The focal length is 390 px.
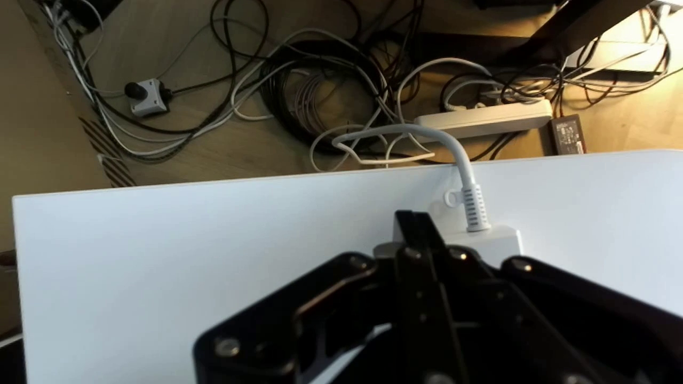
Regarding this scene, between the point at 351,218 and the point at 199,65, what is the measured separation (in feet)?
3.028

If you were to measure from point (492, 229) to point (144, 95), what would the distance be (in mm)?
994

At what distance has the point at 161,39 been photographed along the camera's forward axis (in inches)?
40.91

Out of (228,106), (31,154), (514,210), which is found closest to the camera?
(514,210)

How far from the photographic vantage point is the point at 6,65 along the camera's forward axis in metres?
0.731

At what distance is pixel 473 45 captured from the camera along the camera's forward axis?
37.93 inches

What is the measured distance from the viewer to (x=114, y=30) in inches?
41.26

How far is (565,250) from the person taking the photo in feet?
0.874

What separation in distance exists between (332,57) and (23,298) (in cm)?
84.3

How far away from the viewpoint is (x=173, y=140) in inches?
41.01

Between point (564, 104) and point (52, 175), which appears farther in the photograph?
point (564, 104)

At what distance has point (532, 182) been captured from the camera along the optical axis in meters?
0.266

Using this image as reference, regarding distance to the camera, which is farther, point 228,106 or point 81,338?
point 228,106

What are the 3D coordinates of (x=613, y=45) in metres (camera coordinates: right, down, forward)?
(0.655, -0.363, 0.950)

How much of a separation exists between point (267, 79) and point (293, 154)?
0.203m

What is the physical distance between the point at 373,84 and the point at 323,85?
13.2 centimetres

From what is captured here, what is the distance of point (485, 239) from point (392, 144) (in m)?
0.739

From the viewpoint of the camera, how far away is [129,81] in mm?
1048

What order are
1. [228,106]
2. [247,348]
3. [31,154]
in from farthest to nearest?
[228,106] > [31,154] > [247,348]

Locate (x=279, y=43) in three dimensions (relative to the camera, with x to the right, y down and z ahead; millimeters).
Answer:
(-164, -391, 1012)

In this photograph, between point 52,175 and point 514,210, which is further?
point 52,175

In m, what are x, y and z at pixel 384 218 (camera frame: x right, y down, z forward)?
(0.029, 0.017, 0.272)

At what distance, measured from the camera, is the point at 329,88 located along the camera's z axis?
1.005 metres
